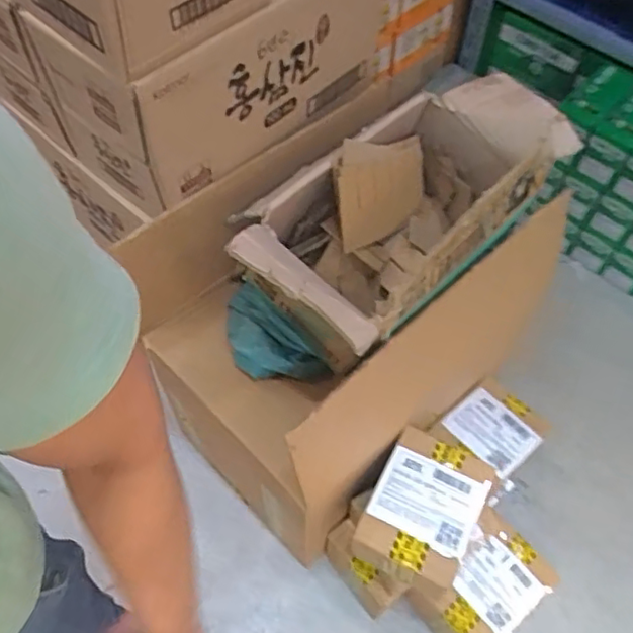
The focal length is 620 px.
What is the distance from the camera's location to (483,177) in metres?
0.99

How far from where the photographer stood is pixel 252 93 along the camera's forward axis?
89.0cm

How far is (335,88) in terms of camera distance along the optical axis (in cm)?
103.9

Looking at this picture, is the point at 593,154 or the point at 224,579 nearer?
the point at 224,579

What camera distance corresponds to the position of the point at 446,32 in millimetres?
1679

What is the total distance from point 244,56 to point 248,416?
517 mm

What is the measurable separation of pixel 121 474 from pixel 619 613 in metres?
1.20

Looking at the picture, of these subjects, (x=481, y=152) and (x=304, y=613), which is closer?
(x=481, y=152)

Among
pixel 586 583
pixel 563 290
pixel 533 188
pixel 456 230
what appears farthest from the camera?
pixel 563 290

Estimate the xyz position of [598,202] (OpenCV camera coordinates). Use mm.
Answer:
(679, -274, 1499)

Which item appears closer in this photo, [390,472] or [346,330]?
[346,330]

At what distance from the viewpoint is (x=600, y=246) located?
1.57m

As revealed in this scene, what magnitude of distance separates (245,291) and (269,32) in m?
0.39

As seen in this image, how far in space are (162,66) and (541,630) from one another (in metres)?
1.16

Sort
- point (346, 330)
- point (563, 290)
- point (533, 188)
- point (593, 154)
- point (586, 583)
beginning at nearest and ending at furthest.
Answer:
point (346, 330), point (533, 188), point (586, 583), point (593, 154), point (563, 290)

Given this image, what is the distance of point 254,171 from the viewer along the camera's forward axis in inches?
38.52

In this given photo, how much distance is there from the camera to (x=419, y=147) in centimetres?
102.9

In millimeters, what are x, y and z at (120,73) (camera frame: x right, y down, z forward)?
(-229, -284, 726)

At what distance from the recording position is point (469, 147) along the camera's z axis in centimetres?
98.2

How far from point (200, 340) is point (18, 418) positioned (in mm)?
739

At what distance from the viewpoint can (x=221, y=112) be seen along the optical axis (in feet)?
2.85

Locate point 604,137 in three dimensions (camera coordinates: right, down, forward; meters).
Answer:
(0.657, -0.410, 1.418)

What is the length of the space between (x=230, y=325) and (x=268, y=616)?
578 millimetres
